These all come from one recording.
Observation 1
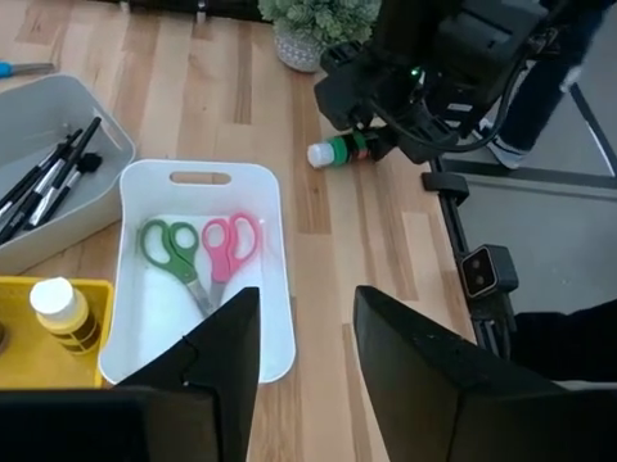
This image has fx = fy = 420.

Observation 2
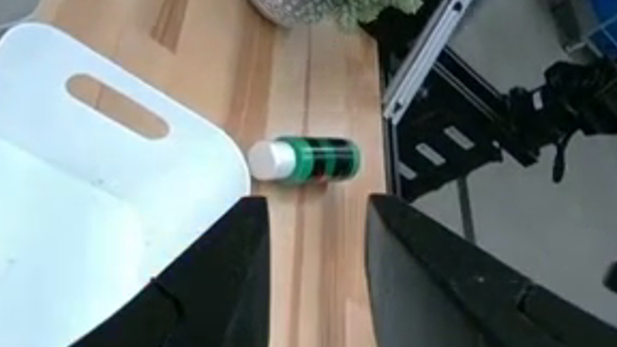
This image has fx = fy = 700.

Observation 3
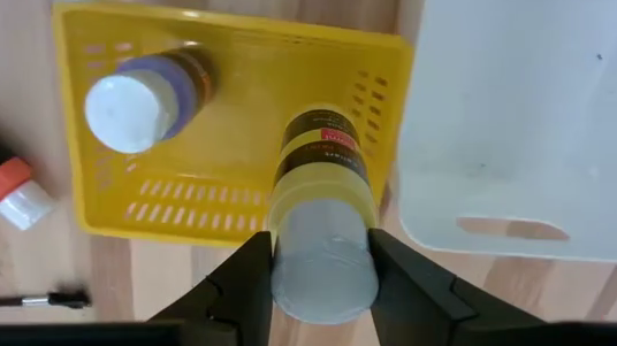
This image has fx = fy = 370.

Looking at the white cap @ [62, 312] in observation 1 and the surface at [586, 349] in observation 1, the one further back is the surface at [586, 349] in observation 1.
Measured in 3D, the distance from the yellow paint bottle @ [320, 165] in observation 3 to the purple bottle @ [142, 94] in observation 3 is 6 cm.
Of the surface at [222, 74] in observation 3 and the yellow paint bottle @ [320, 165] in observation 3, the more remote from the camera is the surface at [222, 74] in observation 3.
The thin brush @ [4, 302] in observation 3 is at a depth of 27 cm.
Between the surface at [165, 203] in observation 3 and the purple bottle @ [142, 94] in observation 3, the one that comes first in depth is the purple bottle @ [142, 94] in observation 3.
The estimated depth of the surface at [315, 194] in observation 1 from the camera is 49 cm.
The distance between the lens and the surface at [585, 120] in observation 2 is 83 cm.
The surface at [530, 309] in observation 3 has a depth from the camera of 30 cm.
